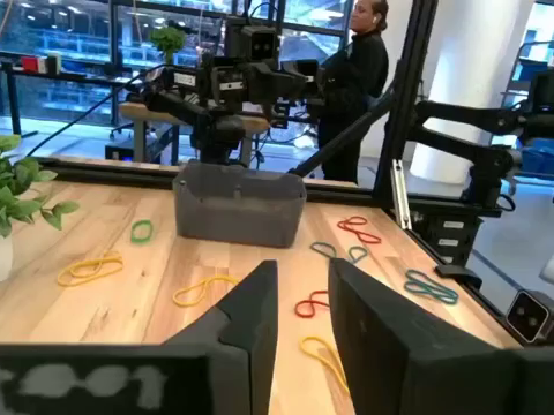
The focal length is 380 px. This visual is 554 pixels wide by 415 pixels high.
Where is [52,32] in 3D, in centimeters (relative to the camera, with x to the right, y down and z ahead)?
(-246.7, -192.1, 405.6)

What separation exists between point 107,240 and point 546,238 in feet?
11.00

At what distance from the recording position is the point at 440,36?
11.220ft

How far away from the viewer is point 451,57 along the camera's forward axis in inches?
134.92

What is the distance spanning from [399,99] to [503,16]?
330.5 cm

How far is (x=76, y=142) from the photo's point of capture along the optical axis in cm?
432.2

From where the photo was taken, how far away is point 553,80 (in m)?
0.70

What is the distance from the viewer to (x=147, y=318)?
0.37 metres

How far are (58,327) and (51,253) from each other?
0.16m

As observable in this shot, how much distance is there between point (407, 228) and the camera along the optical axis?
710mm

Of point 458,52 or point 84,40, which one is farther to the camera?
point 84,40

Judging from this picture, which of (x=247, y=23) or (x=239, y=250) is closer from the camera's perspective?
(x=239, y=250)

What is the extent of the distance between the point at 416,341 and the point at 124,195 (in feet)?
2.29

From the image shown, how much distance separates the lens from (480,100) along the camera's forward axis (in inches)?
134.76

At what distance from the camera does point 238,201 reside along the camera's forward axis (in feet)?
2.03

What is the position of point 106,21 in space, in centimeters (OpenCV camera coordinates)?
(-186.8, -204.5, 406.5)

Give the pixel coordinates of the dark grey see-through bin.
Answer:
[241, 202]

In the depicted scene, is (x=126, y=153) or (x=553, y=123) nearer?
(x=553, y=123)
